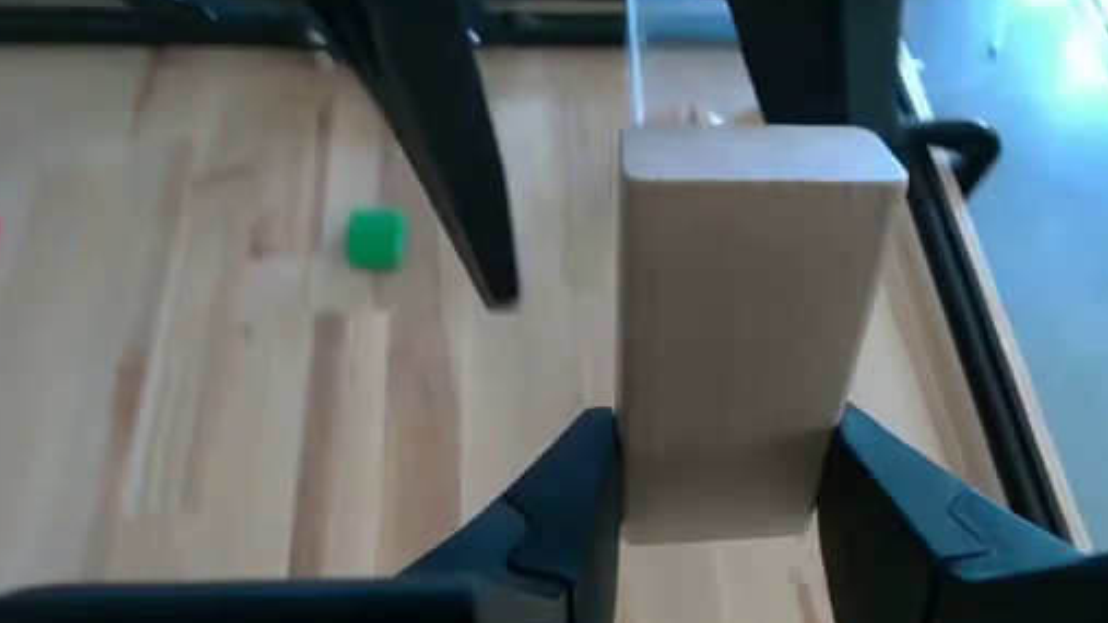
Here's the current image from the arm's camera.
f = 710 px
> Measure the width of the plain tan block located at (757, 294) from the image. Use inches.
1.1in
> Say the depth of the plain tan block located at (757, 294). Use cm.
8.0cm
